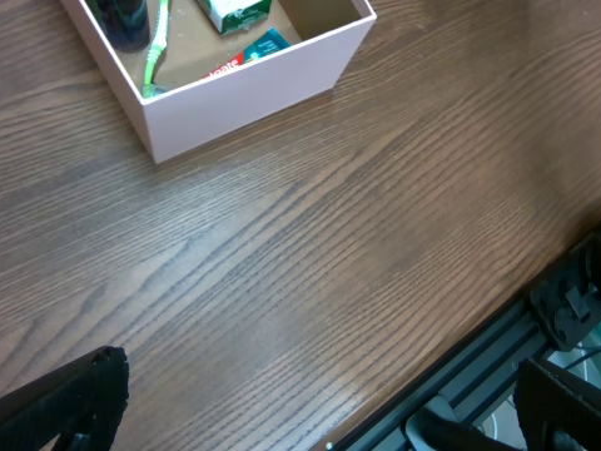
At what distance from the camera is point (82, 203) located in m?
0.32

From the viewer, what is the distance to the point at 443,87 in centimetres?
43.9

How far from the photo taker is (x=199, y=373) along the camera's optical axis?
0.31 meters

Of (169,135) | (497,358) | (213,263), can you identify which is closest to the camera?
(169,135)

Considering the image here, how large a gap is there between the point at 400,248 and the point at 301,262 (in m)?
0.10

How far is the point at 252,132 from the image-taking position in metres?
0.37

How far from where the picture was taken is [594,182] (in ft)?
1.53

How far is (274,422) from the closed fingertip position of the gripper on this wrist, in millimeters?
256

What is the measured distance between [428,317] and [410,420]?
0.298 ft

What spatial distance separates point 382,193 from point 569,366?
0.25 meters

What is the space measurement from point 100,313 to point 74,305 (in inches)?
0.76

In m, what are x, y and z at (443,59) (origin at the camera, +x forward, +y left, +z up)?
(0.448, -0.161, 0.186)

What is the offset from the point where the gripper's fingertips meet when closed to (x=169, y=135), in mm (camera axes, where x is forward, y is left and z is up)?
(206, 99, 99)

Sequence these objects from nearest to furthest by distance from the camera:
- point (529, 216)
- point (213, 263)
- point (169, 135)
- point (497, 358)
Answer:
point (169, 135) → point (213, 263) → point (497, 358) → point (529, 216)

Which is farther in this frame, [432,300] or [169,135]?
[432,300]

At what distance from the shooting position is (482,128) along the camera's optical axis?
44.1 cm

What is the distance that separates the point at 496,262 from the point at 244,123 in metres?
0.28

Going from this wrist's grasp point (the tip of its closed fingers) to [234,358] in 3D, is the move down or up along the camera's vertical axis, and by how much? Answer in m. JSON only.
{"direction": "down", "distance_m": 0.071}

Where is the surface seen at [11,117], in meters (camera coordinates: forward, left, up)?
(0.322, 0.222, 0.084)

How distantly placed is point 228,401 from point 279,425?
45 mm

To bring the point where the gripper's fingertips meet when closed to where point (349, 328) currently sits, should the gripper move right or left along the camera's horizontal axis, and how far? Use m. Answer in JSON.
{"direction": "right", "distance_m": 0.040}

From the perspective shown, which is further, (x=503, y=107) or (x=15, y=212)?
(x=503, y=107)

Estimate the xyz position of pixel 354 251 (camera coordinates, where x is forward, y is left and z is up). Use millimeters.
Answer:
(369, -50, -23)

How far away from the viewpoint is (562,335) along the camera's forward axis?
37.8 cm

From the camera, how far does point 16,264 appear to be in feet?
0.98

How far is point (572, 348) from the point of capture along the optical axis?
381 millimetres

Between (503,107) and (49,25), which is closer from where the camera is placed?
(49,25)
